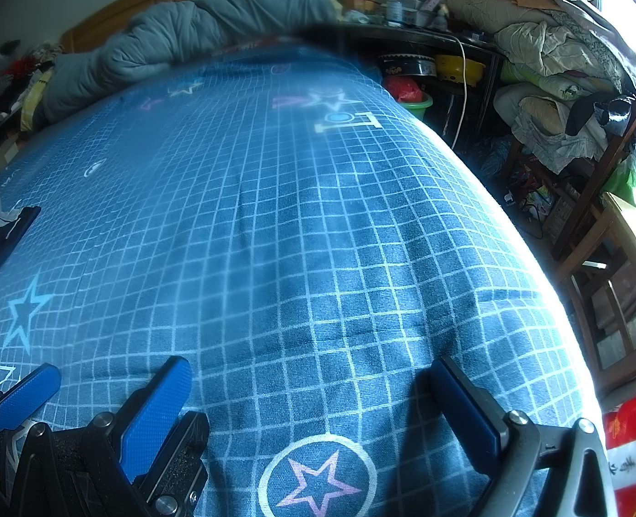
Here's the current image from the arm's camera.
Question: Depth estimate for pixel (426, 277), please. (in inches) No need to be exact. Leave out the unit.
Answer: 7

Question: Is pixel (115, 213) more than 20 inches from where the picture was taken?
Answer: No.

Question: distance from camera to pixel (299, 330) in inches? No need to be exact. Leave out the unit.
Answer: 6

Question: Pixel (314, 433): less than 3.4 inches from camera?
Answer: No.

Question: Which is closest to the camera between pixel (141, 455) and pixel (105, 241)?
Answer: pixel (141, 455)

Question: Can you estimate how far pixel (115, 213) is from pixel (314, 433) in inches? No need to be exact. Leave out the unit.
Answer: 11

